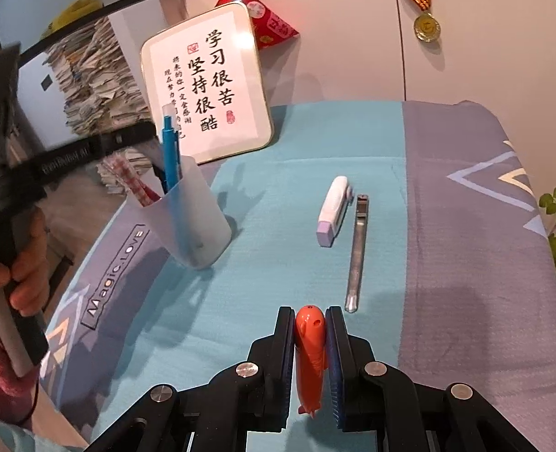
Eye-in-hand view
Checking the spot at pixel [214, 52] against the spot at pixel [236, 249], the farther from the camera turns out to be the spot at pixel [214, 52].
Checking the spot at pixel [196, 177] against the spot at pixel [290, 52], the farther from the camera turns out to be the spot at pixel [290, 52].
Checking the spot at pixel [129, 384] against the spot at pixel [200, 21], the farther from the camera turns out to be the spot at pixel [200, 21].
The estimated distance from the spot at pixel [196, 177] to the spot at pixel [129, 384] is 20.6 cm.
From the lens, the spot at pixel [396, 20] is about 44.3 cm away.
The estimated distance from the spot at pixel [290, 52] to the spot at pixel [236, 249] is 54.7 cm.
